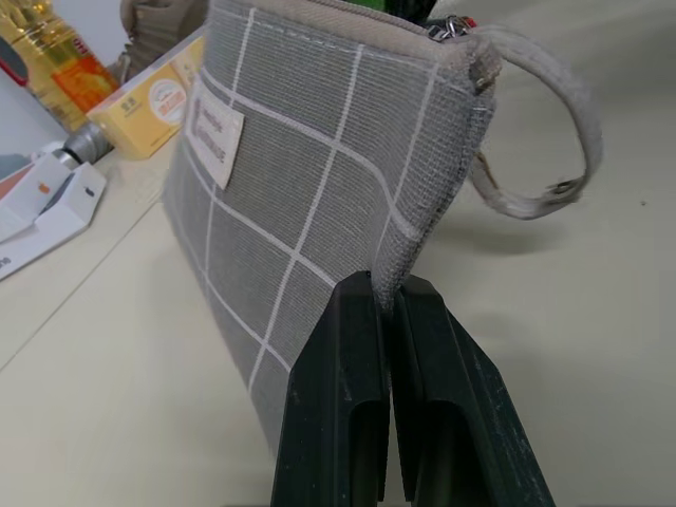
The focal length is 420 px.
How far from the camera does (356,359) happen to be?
0.066 metres

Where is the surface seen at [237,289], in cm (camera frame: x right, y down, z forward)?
(-3.6, 1.3, 15.4)

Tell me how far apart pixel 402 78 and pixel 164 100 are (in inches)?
16.64

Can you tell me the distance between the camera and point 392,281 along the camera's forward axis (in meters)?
0.081

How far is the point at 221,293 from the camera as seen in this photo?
6.63 inches

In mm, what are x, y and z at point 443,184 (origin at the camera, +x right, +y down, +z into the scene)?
(19, -12, 74)

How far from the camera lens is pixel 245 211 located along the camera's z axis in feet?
0.472

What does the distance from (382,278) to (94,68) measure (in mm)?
621

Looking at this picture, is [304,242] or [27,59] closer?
[304,242]

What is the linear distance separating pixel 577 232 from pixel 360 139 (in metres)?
0.085

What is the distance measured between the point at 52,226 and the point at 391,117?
368 millimetres

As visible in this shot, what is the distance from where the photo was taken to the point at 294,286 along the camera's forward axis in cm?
12.4

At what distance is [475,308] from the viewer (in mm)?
135

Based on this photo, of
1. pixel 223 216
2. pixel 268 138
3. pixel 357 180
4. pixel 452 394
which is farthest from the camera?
pixel 223 216

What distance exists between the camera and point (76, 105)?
536 millimetres

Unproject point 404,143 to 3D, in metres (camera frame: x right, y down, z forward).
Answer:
(0.013, -0.022, 0.081)

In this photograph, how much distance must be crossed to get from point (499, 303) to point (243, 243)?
0.288ft

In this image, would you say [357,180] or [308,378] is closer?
[308,378]

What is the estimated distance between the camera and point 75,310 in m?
0.267

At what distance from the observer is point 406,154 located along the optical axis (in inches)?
3.14

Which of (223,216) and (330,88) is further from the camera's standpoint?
(223,216)

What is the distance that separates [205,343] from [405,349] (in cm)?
13.1

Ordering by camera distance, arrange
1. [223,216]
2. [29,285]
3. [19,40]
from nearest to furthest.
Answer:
[223,216] < [29,285] < [19,40]
